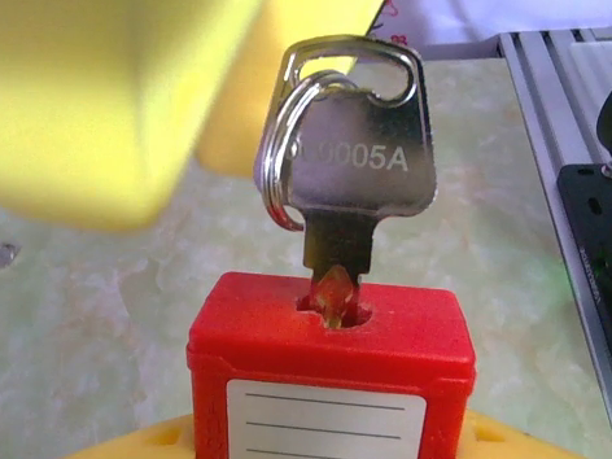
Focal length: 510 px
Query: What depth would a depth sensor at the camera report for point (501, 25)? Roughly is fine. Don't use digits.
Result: five hundred twenty-five millimetres
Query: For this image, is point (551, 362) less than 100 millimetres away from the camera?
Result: nope
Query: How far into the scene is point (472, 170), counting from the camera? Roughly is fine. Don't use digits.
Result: three hundred ninety-four millimetres
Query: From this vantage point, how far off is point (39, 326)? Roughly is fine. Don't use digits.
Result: three hundred thirty-five millimetres
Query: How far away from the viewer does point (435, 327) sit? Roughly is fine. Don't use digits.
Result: sixty-nine millimetres
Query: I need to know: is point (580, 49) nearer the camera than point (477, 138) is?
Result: nope
